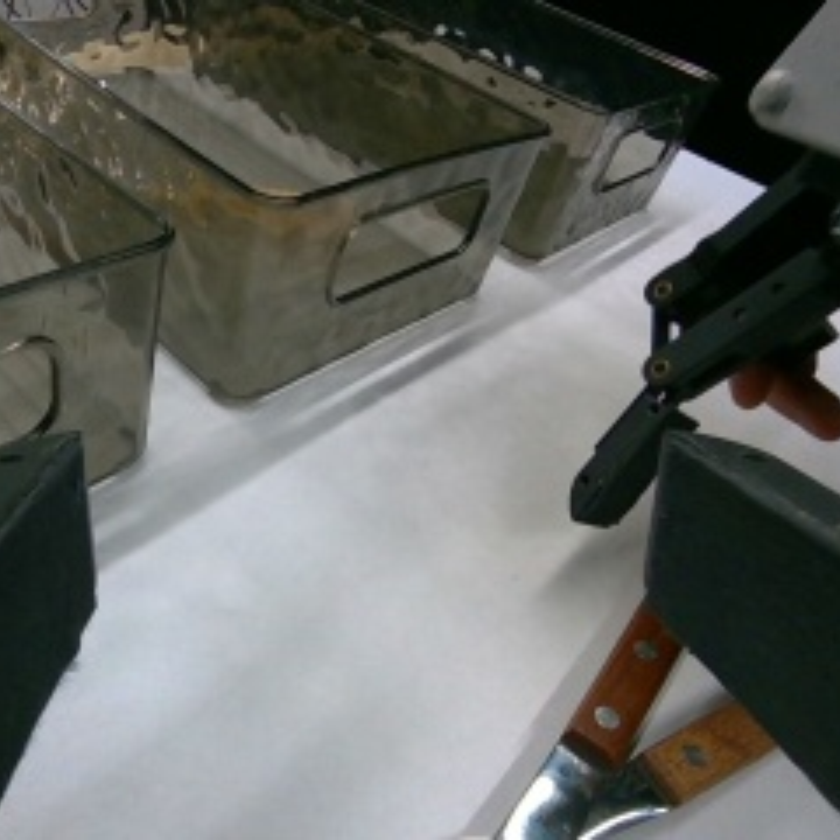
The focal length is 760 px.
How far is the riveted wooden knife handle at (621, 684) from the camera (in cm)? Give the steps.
True span ≈ 1.4 cm
Endpoints: (598, 673), (652, 700)
Span in pixels = sqrt((652 - 598)^2 + (700 - 673)^2) = 60 px
Depth = focal length * true span / span in pixels = 760 * 1.4 / 60 = 17.7 cm
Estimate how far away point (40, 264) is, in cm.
22.9
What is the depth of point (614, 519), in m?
0.219
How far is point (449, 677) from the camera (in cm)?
19.5
